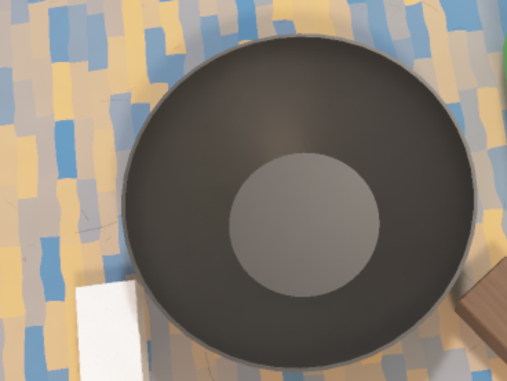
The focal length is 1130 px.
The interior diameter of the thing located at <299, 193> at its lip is 14 centimetres.
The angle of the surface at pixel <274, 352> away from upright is 39°.
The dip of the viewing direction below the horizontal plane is 70°.
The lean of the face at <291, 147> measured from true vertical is 54°.
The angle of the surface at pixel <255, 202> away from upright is 90°.
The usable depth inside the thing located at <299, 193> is 4 centimetres.
